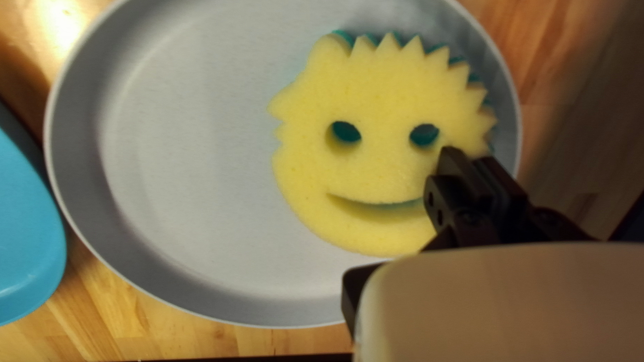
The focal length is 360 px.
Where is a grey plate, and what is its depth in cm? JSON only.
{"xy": [162, 143], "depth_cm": 19.7}
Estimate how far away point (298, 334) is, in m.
0.33
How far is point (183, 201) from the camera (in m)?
0.22
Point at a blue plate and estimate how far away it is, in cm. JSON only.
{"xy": [32, 231], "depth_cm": 22.9}
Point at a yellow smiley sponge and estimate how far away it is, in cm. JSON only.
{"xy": [379, 105], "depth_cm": 14.6}
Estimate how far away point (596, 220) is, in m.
0.26
